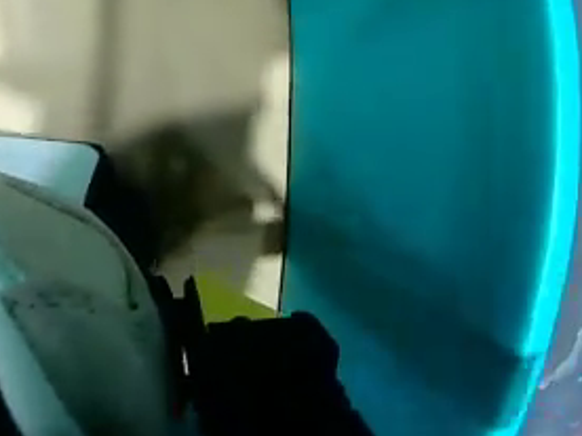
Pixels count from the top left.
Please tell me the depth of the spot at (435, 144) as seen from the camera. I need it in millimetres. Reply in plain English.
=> The spot at (435, 144) sits 102 millimetres from the camera.
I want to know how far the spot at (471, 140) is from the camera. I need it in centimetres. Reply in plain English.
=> Measured from the camera, the spot at (471, 140) is 9.0 centimetres away.
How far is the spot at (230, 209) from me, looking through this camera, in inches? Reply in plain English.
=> From where the picture was taken, the spot at (230, 209) is about 7.3 inches away.
